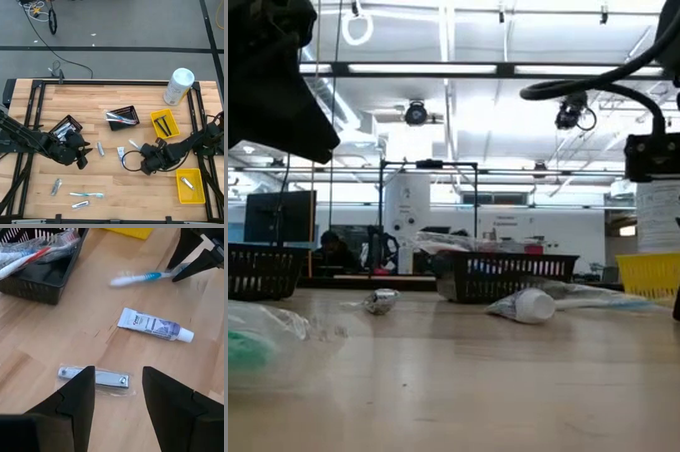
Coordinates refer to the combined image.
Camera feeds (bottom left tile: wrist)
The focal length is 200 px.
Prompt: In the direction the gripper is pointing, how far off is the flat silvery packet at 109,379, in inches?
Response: 3.9 inches

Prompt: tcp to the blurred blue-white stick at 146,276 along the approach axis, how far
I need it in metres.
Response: 0.257 metres

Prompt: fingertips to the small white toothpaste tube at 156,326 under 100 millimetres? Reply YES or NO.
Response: NO

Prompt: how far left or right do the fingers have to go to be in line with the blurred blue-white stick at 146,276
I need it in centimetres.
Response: right: 6.3 centimetres

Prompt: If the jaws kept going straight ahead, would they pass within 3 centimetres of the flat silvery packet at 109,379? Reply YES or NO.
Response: NO

